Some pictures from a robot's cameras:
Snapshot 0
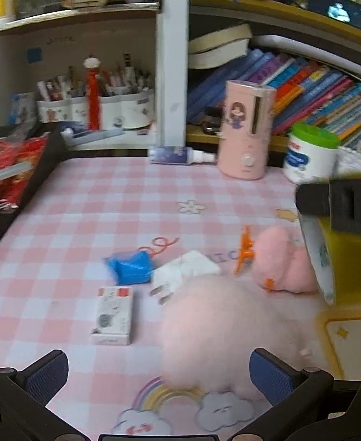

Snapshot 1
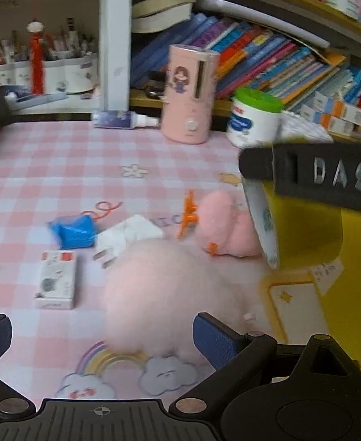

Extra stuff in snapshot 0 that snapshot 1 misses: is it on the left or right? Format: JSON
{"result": "left"}
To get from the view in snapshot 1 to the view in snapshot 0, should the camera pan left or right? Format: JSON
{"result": "left"}
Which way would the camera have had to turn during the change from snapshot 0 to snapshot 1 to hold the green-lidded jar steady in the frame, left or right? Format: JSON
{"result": "left"}
